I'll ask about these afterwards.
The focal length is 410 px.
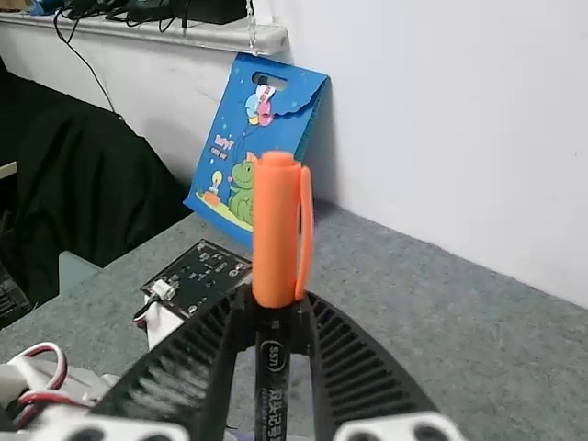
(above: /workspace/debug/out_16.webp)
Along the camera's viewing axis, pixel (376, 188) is 61 cm out.
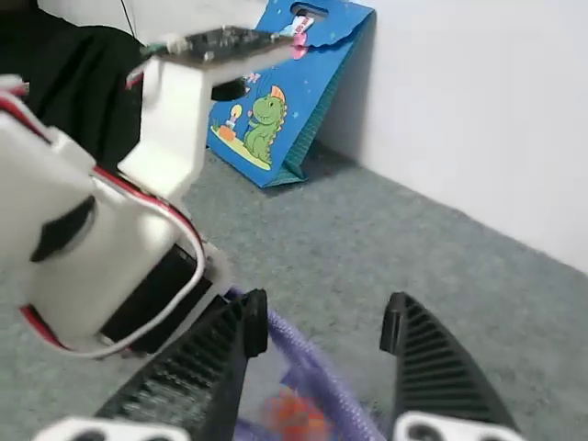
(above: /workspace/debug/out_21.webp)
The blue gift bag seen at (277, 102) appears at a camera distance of 59 cm.
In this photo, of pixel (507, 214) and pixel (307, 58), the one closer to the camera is pixel (507, 214).
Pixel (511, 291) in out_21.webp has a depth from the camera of 43 cm.
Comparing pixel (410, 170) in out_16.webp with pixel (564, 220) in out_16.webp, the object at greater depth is pixel (410, 170) in out_16.webp.
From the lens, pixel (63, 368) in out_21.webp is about 36 cm away.
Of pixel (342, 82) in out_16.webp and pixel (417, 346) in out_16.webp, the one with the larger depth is pixel (342, 82) in out_16.webp.
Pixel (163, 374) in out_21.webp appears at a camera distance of 9 cm.
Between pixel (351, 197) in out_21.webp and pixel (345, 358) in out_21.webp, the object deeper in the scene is pixel (351, 197) in out_21.webp.
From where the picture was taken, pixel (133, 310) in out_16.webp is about 57 cm away.
